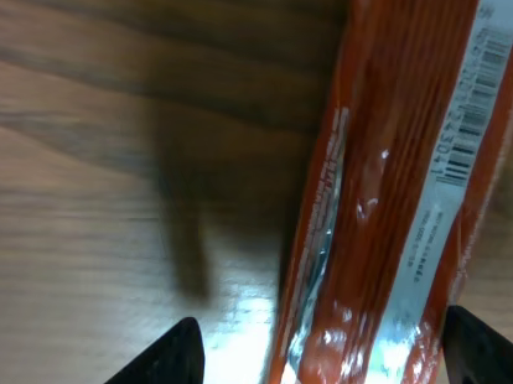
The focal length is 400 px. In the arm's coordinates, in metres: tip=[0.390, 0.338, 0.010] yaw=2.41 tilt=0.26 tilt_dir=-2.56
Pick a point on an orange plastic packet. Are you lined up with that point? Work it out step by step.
Orange plastic packet: pixel (442, 43)
Spot straight below the gripper: (312, 349)
Offset right in the image ≈ 0.026 m
Offset up in the image ≈ 0.067 m
Image right, in the arm's axes = (cos(yaw), sin(yaw)) = (cos(2.41), sin(2.41)) = (-0.744, 0.668)
Image up, in the arm's axes = (-sin(yaw), cos(yaw)) = (-0.668, -0.744)
Move = offset right × image right + offset up × image up = 0.026 × (-0.744, 0.668) + 0.067 × (-0.668, -0.744) = (-0.064, -0.032) m
New position = tip + move = (0.390, 0.338) + (-0.064, -0.032) = (0.326, 0.306) m
Length of the move = √((-0.064)² + (-0.032)²) = 0.072 m
Lined up (within 0.02 m)? 0.072 ≥ 0.02, so no
